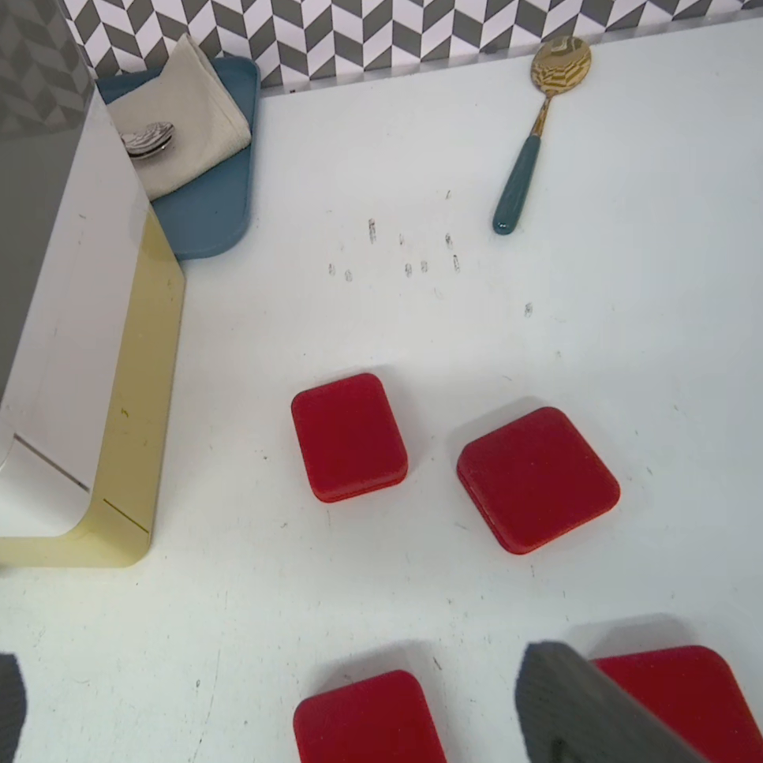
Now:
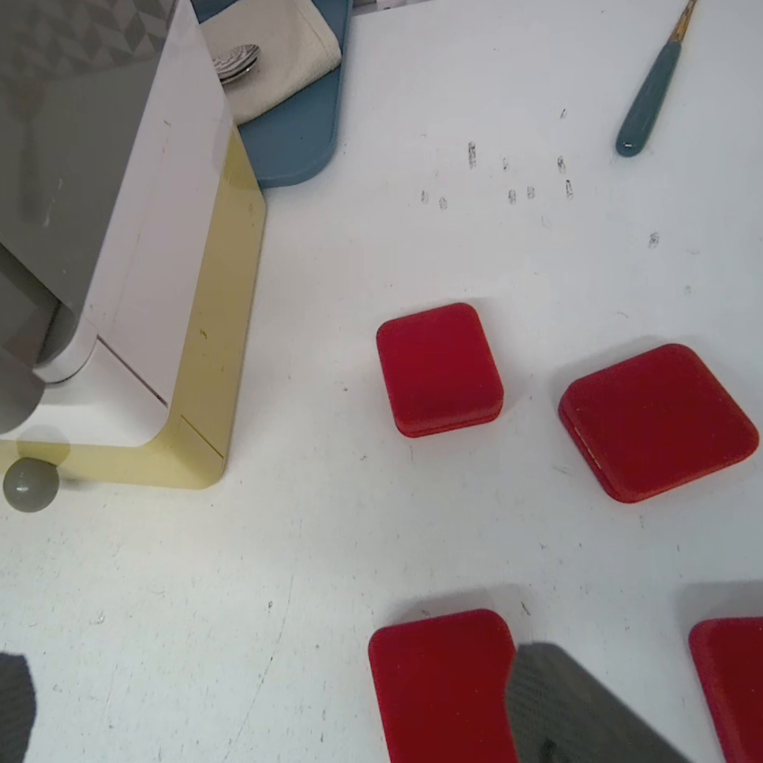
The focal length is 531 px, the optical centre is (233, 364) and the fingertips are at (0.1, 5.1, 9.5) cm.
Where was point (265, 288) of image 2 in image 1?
[186, 360]
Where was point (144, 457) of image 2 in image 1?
[66, 542]
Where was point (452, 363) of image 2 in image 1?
[360, 429]
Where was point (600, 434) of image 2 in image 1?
[492, 491]
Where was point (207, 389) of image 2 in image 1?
[129, 467]
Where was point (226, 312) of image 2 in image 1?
[148, 387]
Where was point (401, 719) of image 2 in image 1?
out of view
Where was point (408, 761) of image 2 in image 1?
out of view
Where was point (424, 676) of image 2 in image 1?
[347, 744]
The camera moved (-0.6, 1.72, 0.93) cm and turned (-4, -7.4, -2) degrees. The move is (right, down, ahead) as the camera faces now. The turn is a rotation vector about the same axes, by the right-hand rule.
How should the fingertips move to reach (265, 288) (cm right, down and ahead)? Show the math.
In image 1: (186, 360)
Lens distortion: small, but non-square pixels can throw off triangulation
Depth ≈ 34.5 cm
Right of the camera ≈ 2.1 cm
Down from the camera ≈ -4.6 cm
From the fingertips = (right, down, depth) - fingertips = (2.1, -4.6, 34.5) - (0.1, 5.1, 9.5) = (2.0, -9.7, 25.0) cm
Would closing now pinch that exact spot? no
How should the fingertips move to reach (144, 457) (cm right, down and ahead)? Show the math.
In image 1: (66, 542)
Lens distortion: small, but non-square pixels can throw off triangulation
Depth ≈ 25.1 cm
Right of the camera ≈ -4.2 cm
Down from the camera ≈ 4.1 cm
From the fingertips = (right, down, depth) - fingertips = (-4.2, 4.1, 25.1) - (0.1, 5.1, 9.5) = (-4.3, -1.0, 15.6) cm
Would closing now pinch that exact spot? no
